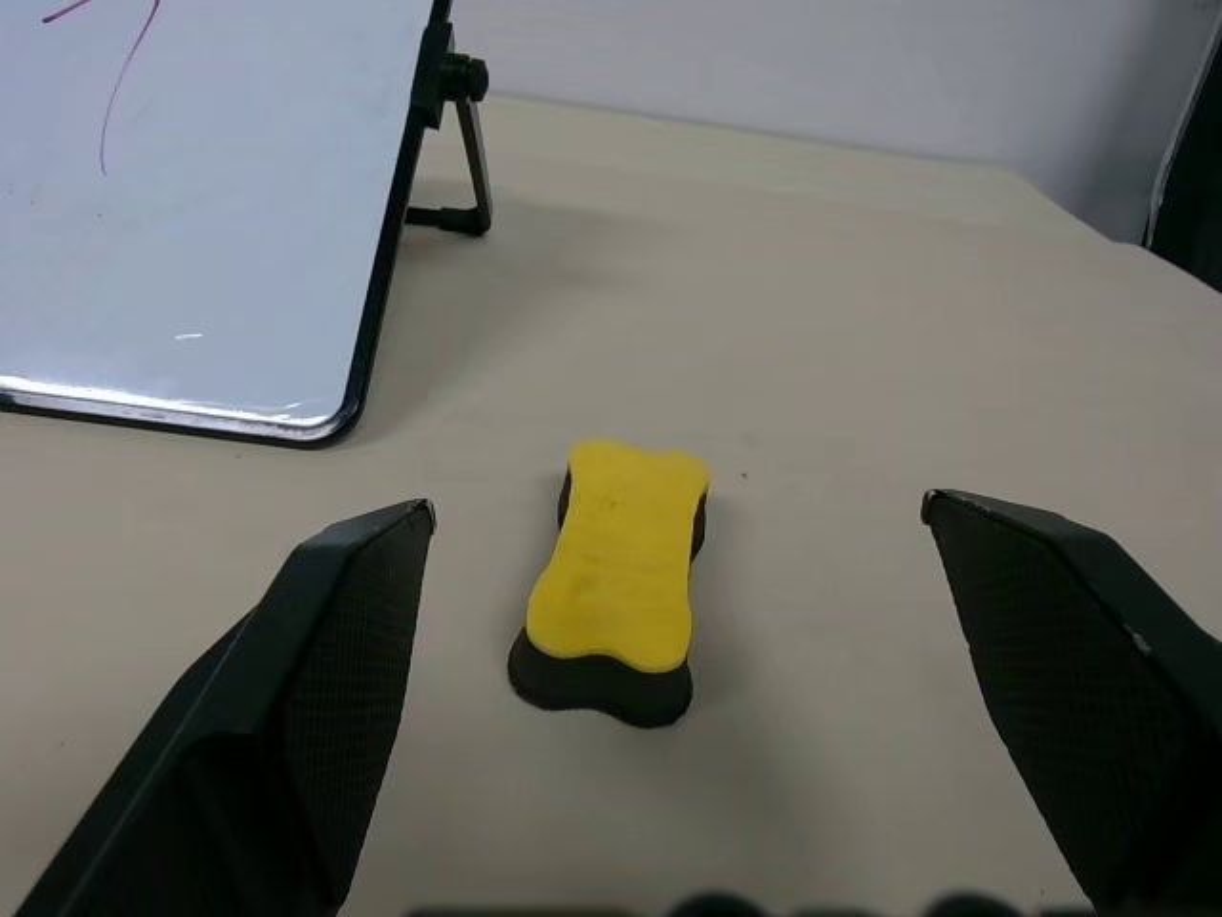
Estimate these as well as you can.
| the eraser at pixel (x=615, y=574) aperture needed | 3.4 centimeters |
